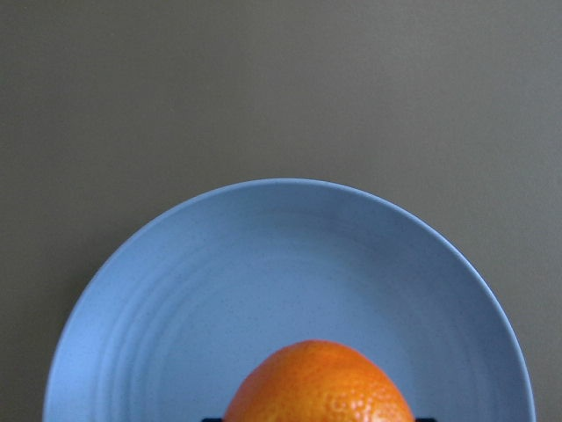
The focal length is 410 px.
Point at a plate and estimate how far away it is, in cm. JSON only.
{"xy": [256, 267], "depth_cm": 21.9}
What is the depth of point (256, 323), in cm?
21.8
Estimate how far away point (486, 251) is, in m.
0.22
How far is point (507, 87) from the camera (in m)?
0.23
